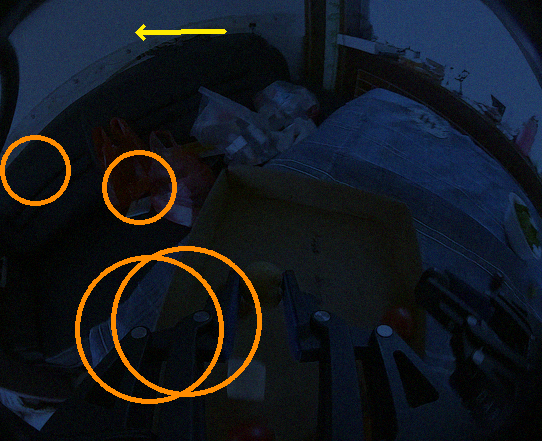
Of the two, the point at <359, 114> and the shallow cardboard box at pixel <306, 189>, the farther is the point at <359, 114>.
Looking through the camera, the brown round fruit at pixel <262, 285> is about 10.8 cm away.
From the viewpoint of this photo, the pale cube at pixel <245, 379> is 10.8 cm away.
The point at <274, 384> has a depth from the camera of 12.8 cm.
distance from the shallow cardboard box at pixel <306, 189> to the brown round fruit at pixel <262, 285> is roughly 12.9 cm
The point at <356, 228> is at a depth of 20.7 cm.
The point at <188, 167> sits 59.4 cm from the camera.
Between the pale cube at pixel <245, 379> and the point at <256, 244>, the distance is 11.9 cm.
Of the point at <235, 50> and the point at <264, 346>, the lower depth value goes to the point at <264, 346>.
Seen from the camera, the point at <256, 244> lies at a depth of 19.5 cm.
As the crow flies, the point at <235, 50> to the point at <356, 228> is 100.5 cm.
